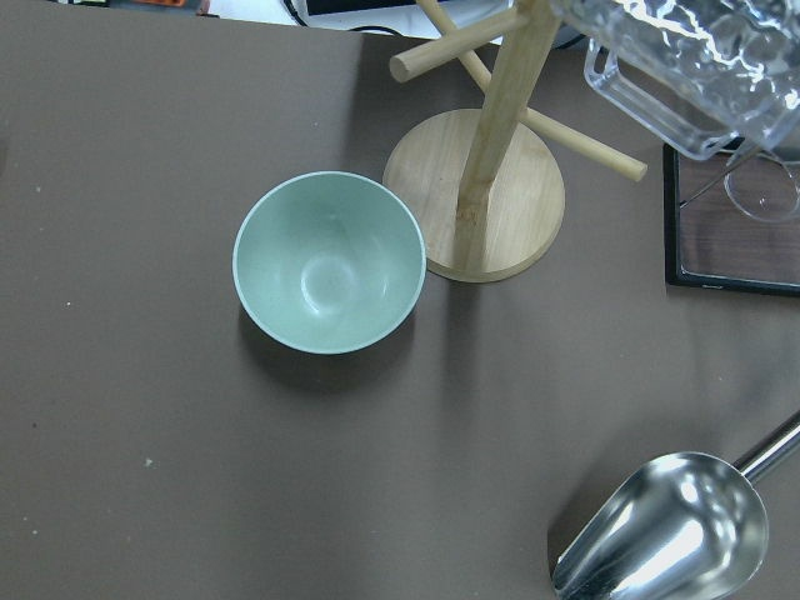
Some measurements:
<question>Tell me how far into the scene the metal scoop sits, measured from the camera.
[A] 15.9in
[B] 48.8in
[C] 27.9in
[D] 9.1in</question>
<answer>A</answer>
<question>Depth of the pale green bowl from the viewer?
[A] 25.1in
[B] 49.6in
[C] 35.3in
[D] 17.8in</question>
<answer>D</answer>
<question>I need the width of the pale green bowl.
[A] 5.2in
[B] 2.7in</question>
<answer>A</answer>
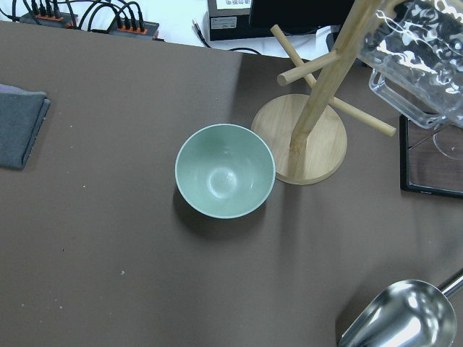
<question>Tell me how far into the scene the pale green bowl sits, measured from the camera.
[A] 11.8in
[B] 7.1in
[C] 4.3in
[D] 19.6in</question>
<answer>D</answer>
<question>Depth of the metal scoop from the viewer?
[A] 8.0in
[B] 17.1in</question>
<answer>B</answer>
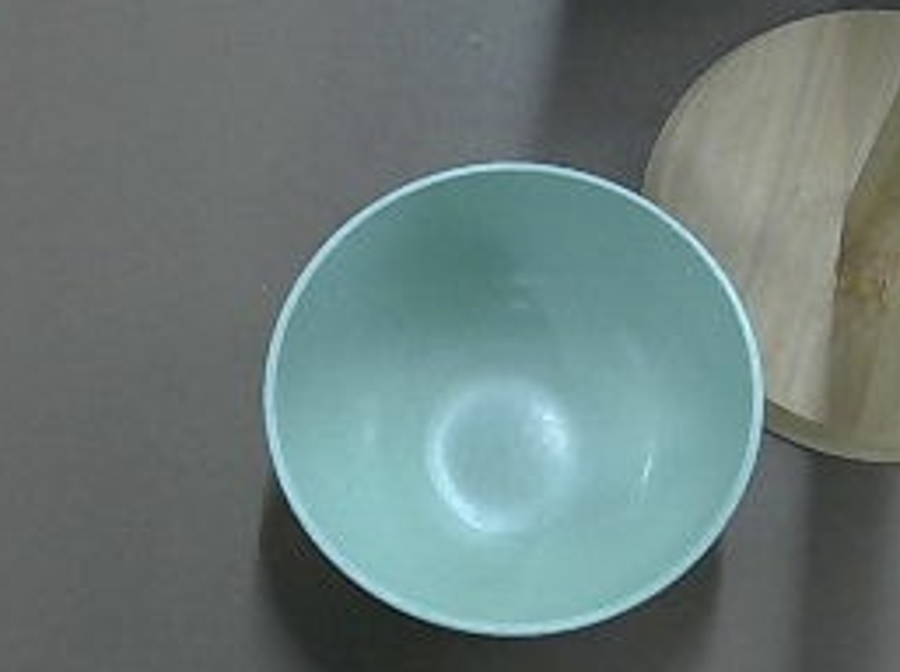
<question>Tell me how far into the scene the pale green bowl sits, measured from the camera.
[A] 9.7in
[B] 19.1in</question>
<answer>B</answer>
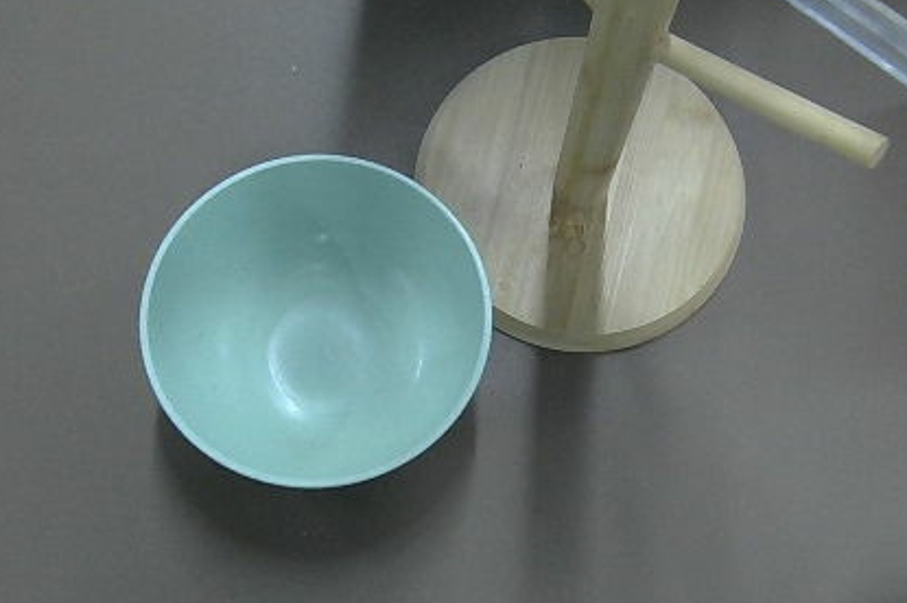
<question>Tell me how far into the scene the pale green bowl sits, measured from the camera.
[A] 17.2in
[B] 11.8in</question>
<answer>A</answer>
